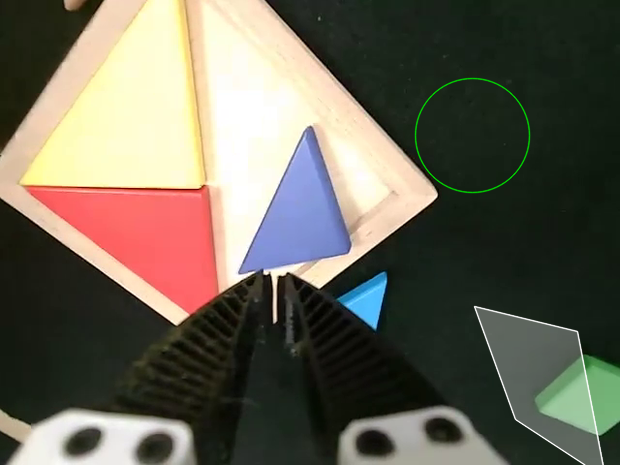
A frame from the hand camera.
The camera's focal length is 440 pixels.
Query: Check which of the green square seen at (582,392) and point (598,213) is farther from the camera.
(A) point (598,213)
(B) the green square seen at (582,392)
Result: B
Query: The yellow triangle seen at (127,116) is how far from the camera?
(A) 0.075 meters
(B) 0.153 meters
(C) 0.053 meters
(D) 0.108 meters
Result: B
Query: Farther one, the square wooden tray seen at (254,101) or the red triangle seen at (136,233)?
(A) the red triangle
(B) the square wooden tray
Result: A
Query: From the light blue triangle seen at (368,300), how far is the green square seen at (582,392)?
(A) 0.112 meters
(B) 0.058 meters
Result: A
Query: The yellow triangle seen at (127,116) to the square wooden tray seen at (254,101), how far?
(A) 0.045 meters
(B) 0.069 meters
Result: A
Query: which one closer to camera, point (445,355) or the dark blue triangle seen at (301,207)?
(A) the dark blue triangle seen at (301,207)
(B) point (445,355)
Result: A
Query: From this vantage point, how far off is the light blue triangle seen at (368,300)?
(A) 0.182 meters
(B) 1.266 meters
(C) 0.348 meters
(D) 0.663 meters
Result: A
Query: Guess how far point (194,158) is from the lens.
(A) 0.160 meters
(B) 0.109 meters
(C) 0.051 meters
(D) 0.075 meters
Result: A
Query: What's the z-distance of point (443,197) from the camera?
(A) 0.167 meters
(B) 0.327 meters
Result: A
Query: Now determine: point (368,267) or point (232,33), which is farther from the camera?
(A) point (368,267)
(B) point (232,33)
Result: A
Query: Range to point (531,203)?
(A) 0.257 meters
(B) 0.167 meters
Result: B
